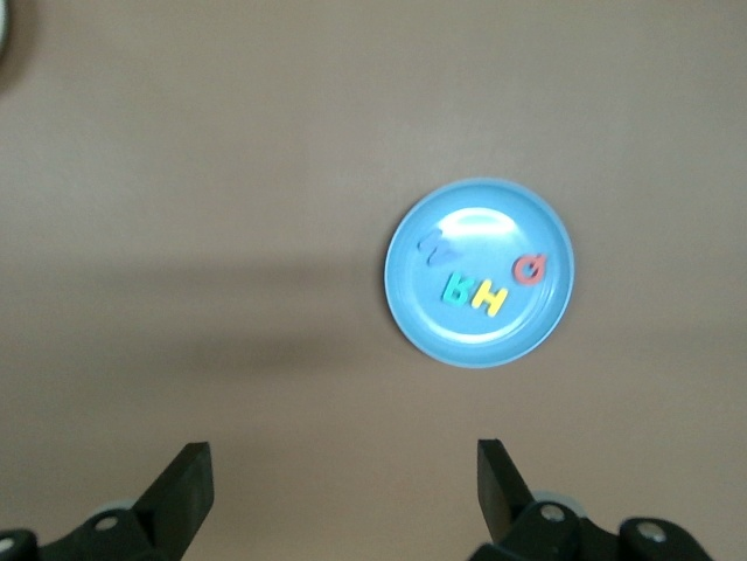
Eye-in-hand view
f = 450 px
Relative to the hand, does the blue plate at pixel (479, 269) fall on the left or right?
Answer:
right
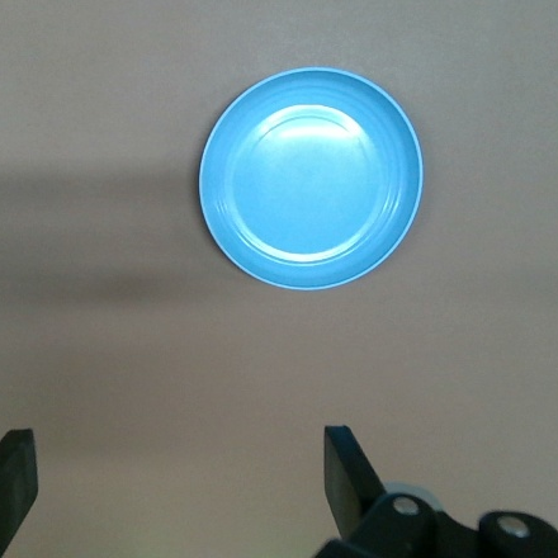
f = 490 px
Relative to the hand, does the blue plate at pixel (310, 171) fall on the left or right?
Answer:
right
